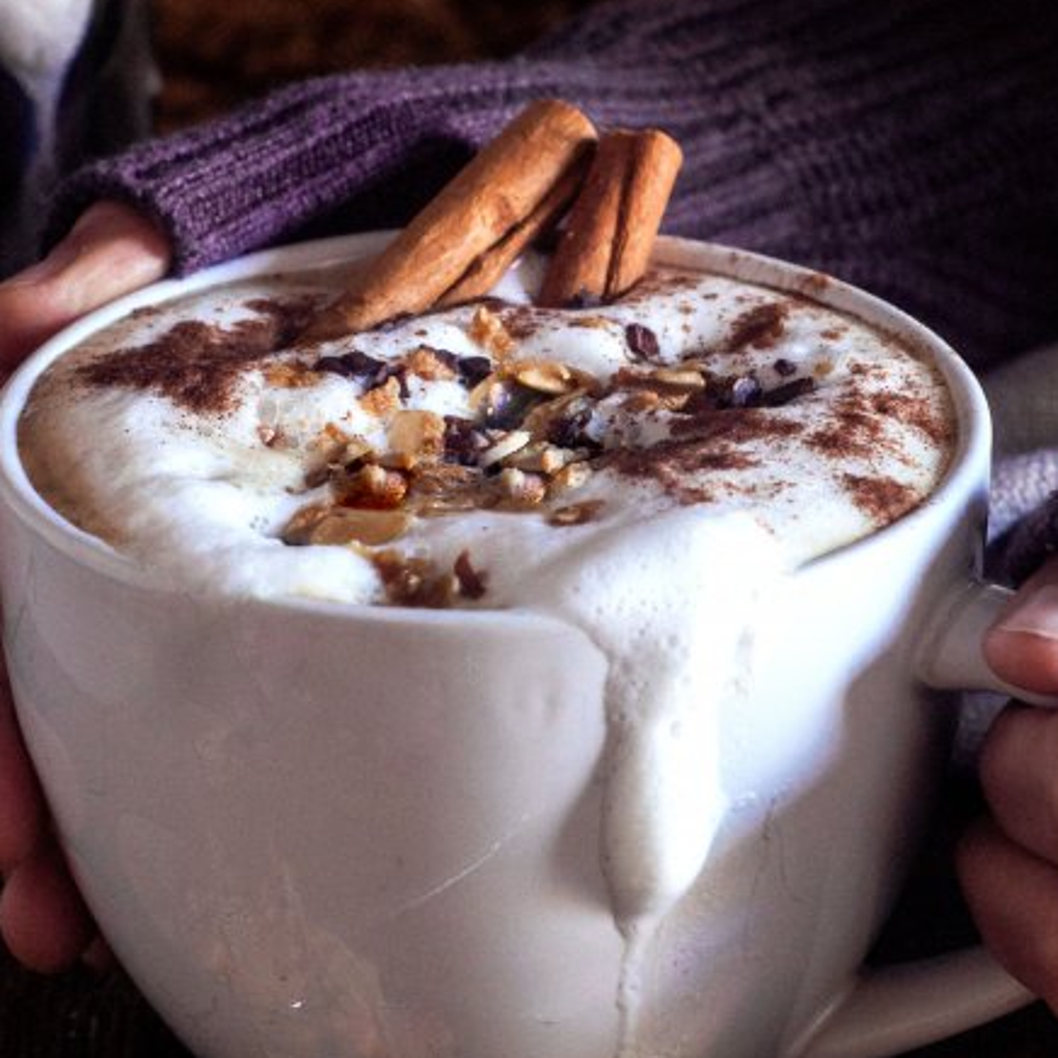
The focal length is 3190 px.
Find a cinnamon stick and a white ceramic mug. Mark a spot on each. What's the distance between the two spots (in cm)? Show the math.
Cinnamon stick: pixel (471, 222), depth ≈ 39.6 cm
White ceramic mug: pixel (474, 828), depth ≈ 33.3 cm
Offset across the image ≈ 7.2 cm
Depth offset = 39.6 − 33.3 = 6.3 cm
Straight-line distance = √(offset across the image² + depth offset²) = √(7.2² + 6.3²) = 9.6 cm
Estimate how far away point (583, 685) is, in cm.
32.6
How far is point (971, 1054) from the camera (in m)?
0.398
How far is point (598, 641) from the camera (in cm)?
32.4
